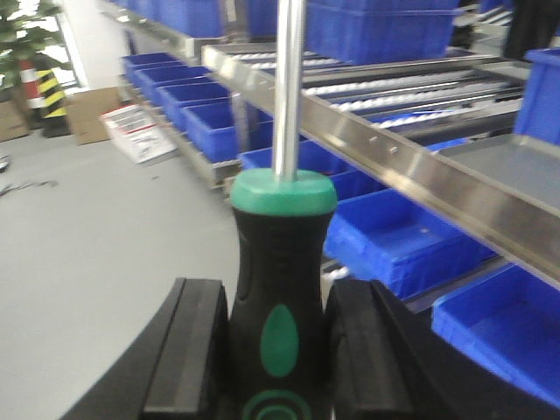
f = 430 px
Question: Given 2800 millimetres, is the point at [451, 287] nearer the camera than that?
A) Yes B) No
Answer: A)

Question: depth check: the point at [234, 192] beyond the point at [143, 391]?
A) No B) Yes
Answer: B)

Question: From where this photo was taken, how far away is the point at [231, 143]?
A) 1031 millimetres B) 1935 millimetres C) 3634 millimetres
Answer: B)

Question: how far is the point at [143, 391] from the point at [325, 143] in real life
A) 920 millimetres B) 516 millimetres C) 290 millimetres
Answer: A)

